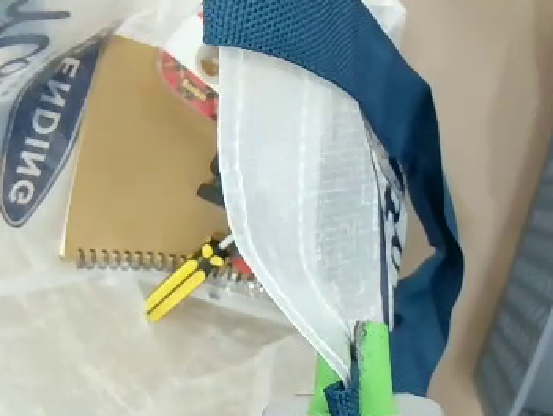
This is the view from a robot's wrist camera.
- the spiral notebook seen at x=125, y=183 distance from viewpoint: 34 cm
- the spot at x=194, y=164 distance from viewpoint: 35 cm
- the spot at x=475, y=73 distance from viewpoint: 37 cm
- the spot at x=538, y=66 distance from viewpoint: 36 cm
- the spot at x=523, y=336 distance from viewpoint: 28 cm
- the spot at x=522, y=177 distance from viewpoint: 37 cm
